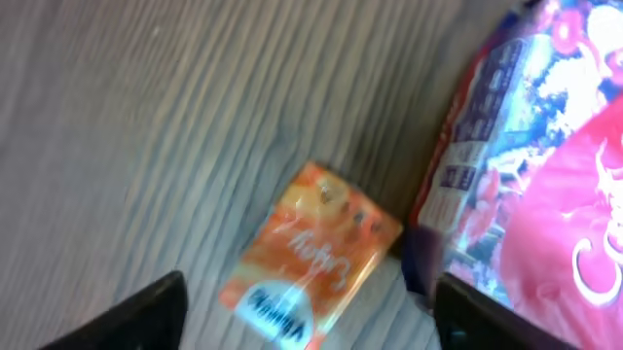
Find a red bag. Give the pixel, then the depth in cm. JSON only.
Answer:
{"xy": [545, 175], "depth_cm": 10.2}

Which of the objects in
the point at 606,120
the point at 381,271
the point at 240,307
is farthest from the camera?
the point at 381,271

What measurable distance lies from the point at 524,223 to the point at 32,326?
0.235 m

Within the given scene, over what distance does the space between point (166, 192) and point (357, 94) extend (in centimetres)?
11.0

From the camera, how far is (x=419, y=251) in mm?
123

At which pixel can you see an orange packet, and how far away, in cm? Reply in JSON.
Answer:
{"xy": [311, 254], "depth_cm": 13.3}

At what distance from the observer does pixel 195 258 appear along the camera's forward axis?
16.2cm

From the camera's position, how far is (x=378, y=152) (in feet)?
0.521

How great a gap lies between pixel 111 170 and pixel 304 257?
113 millimetres

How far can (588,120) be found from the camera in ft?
0.335

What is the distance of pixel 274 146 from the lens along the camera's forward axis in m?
0.161

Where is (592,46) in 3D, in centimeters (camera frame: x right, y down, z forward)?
(9.3, -4.2, 10.3)

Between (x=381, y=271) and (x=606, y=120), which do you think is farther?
(x=381, y=271)

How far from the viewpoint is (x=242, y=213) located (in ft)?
0.530

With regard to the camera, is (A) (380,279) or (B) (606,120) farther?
(A) (380,279)

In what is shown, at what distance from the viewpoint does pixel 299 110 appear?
161 millimetres

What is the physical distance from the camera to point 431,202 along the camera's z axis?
124mm

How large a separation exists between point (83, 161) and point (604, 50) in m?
0.229

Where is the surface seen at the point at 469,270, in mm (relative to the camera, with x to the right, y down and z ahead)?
(53, 32, 104)
